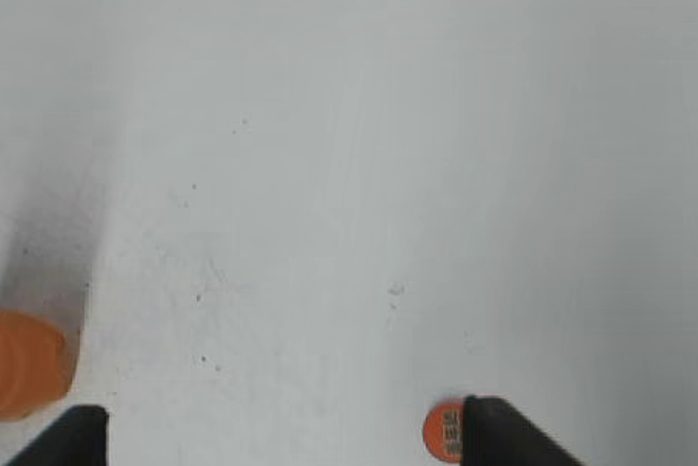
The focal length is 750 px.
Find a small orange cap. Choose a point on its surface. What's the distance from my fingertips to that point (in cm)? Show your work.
Where the fingertips would meet: pixel (285, 460), depth ≈ 12.1 cm
Small orange cap: pixel (445, 422), depth ≈ 36.5 cm
Forward = object depth - fingertip depth = 36.5 - 12.1 = 24.4 cm
Right of the fingertips ≈ 7.5 cm
Down from the fingertips ≈ 3.2 cm
Total distance = sqrt(forward^2 + right^2 + down^2) = sqrt(24.4^2 + 7.5^2 + 3.2^2) = 25.7 cm
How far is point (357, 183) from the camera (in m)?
0.410
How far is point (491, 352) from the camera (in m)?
0.376
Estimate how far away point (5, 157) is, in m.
0.469
